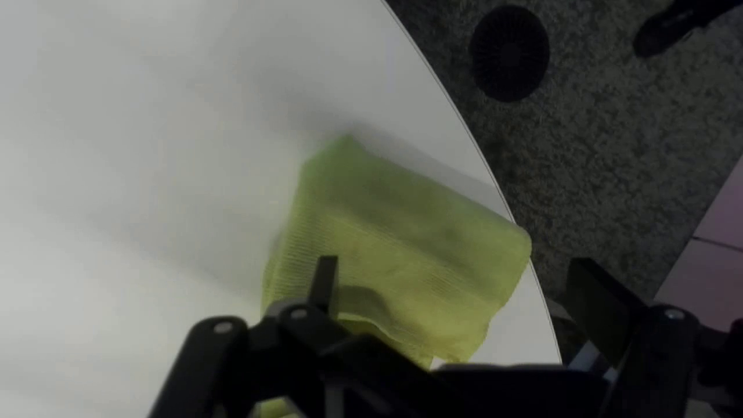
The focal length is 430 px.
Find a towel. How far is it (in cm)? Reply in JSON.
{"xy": [432, 254], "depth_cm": 22.5}
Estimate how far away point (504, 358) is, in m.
0.288
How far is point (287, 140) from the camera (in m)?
0.223
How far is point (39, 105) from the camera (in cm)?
19.0
